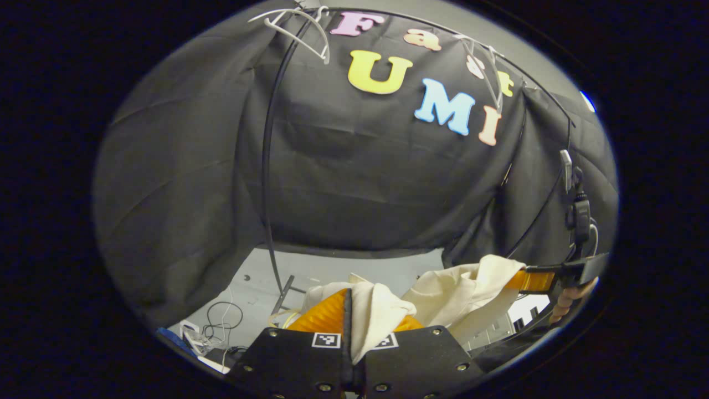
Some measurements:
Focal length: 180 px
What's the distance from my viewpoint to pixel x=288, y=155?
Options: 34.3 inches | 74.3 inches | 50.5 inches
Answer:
34.3 inches
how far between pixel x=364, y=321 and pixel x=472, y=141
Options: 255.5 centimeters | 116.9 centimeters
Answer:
116.9 centimeters
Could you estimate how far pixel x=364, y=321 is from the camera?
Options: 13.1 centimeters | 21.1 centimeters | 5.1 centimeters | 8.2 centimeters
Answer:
8.2 centimeters
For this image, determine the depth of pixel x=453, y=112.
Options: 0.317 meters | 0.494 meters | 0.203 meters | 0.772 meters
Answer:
0.772 meters
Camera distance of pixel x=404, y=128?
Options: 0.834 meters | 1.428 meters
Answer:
0.834 meters
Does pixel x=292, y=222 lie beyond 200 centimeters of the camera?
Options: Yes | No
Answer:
No
